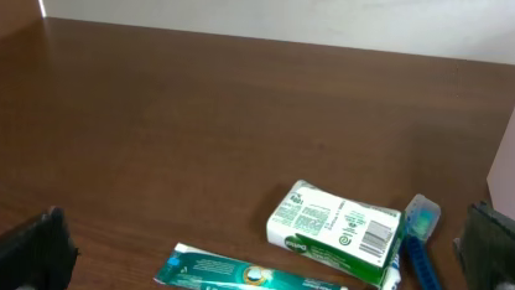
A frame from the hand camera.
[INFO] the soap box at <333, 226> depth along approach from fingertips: 5 inches.
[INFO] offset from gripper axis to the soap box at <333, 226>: Right 2 inches, down 5 inches.
